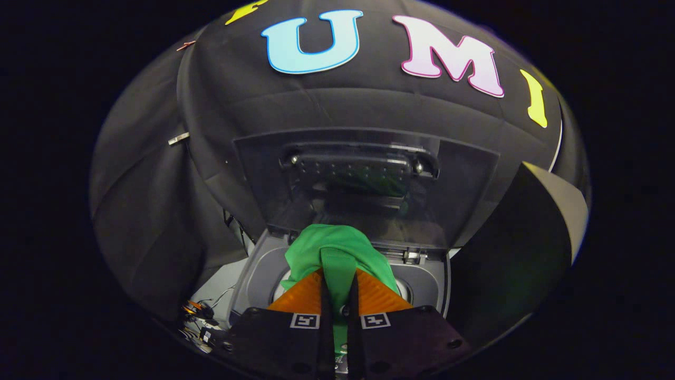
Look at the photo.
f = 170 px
> From where this photo was taken, how far away is the point at <317, 290>?
A. 5.0 centimetres B. 10.1 centimetres
B. 10.1 centimetres
> Estimate, in the real 3D scene, the distance from the point at <317, 290> to the open washing machine at <253, 274>.
A. 23.5 centimetres B. 16.5 centimetres
A. 23.5 centimetres
> What's the depth of the open washing machine at <253, 274> in this frame?
A. 25.9 centimetres B. 49.1 centimetres C. 13.7 centimetres D. 93.2 centimetres
A. 25.9 centimetres
> How far off is the point at <468, 178> from whoever took this picture?
A. 30.7 centimetres B. 16.5 centimetres C. 4.7 centimetres D. 8.8 centimetres
B. 16.5 centimetres
> Which object has the greater depth, the point at <326, 95> or the point at <395, 78>?
A. the point at <326, 95> B. the point at <395, 78>
A. the point at <326, 95>
> How far does the camera sit from the point at <426, 244>?
A. 25.5 centimetres B. 12.8 centimetres C. 51.1 centimetres
A. 25.5 centimetres
